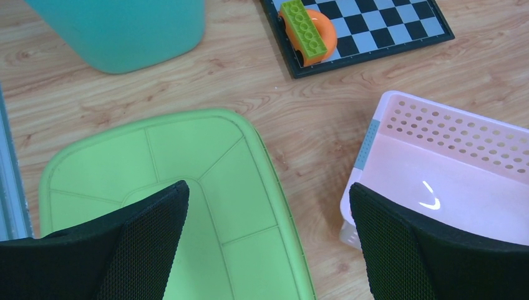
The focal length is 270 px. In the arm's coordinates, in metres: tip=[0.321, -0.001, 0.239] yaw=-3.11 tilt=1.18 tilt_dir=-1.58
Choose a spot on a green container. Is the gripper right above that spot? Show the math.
Green container: at (239, 262)
Going straight down, the gripper lands at: (252, 211)
Gap right in the picture ≈ -0.011 m
Gap up in the picture ≈ -0.053 m
Picture right, in the arm's axes = (cos(yaw), sin(yaw)) = (cos(-3.11), sin(-3.11)) = (-1.000, -0.032)
Picture up, in the arm's axes = (-sin(yaw), cos(yaw)) = (0.032, -1.000)
Move = gap right · picture right + gap up · picture up = -0.011 · (-1.000, -0.032) + (-0.053) · (0.032, -1.000) = (0.009, 0.053) m
Goal = tip + move = (0.321, -0.001) + (0.009, 0.053) = (0.330, 0.052) m
Distance to move = √(0.009² + 0.053²) = 0.054 m
Lined up (within 0.02 m)? 0.054 ≥ 0.02, so no
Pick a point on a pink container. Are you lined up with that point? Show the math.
Pink container: at (443, 157)
Going straight down, the gripper lands at: (252, 211)
Gap right in the picture ≈ 0.310 m
Gap up in the picture ≈ 0.101 m
Picture right, in the arm's axes = (cos(yaw), sin(yaw)) = (cos(-3.11), sin(-3.11)) = (-1.000, -0.032)
Picture up, in the arm's axes = (-sin(yaw), cos(yaw)) = (0.032, -1.000)
Move = gap right · picture right + gap up · picture up = 0.310 · (-1.000, -0.032) + 0.101 · (0.032, -1.000) = (-0.307, -0.111) m
Goal = tip + move = (0.321, -0.001) + (-0.307, -0.111) = (0.014, -0.112) m
Distance to move = √((-0.307)² + (-0.111)²) = 0.326 m
Lined up (within 0.02 m)? 0.326 ≥ 0.02, so no
